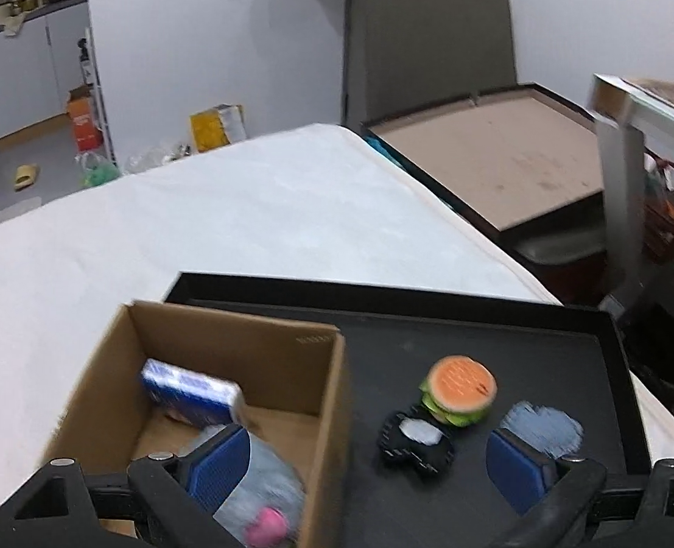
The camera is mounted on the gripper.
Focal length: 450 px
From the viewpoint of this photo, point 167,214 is 22.4 inches away.
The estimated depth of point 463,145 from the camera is 27.6 inches.
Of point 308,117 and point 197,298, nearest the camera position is point 197,298.
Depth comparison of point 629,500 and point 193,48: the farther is point 193,48.
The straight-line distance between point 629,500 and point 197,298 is 15.8 inches.
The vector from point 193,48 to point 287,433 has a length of 57.2 inches.
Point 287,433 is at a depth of 12.0 inches.
